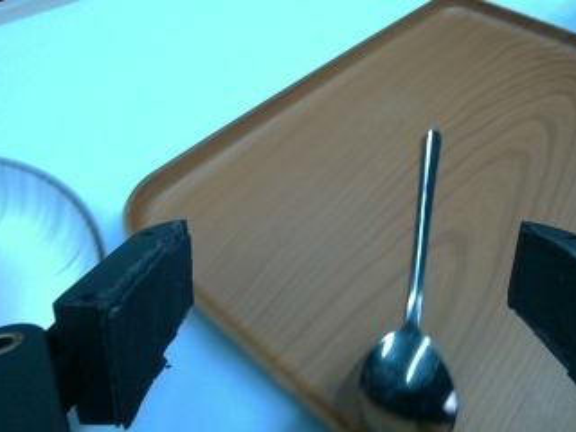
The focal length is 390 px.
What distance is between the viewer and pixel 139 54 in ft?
1.03

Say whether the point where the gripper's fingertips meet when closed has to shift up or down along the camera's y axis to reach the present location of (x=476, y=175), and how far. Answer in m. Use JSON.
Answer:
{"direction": "up", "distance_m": 0.032}

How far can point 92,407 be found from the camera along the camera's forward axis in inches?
2.67

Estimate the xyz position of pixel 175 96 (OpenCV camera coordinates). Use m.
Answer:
(-0.079, -0.085, 0.283)

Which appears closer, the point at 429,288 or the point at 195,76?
the point at 429,288

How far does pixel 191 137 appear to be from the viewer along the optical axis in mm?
256

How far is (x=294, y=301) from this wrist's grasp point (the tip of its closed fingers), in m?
0.07

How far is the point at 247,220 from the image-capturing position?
209 millimetres

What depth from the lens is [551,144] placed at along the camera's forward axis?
0.25m

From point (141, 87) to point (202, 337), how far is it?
0.652 ft

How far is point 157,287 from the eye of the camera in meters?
0.08

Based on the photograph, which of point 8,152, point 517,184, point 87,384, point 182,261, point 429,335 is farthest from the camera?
point 8,152

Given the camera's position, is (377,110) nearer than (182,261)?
No

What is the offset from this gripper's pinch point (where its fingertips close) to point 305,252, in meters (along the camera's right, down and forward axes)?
(-0.009, 0.011, 0.083)

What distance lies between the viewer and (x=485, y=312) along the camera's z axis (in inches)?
6.85

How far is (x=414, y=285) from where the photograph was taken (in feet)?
0.59

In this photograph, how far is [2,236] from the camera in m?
0.20

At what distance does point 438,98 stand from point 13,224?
270mm

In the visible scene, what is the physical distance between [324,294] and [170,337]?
0.343ft

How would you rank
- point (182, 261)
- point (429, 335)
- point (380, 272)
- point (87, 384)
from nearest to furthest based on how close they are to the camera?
point (87, 384)
point (182, 261)
point (429, 335)
point (380, 272)

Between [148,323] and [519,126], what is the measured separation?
273 millimetres

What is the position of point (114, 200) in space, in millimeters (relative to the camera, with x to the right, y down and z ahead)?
(-95, -8, 223)

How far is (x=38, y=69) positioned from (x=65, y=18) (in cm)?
7.6

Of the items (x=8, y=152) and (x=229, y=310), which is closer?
(x=229, y=310)

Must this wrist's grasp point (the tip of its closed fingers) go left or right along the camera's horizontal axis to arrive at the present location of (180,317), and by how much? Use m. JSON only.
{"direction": "left", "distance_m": 0.043}

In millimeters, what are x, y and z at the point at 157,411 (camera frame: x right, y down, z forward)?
(-50, 75, 153)

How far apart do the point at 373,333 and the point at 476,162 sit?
0.441ft
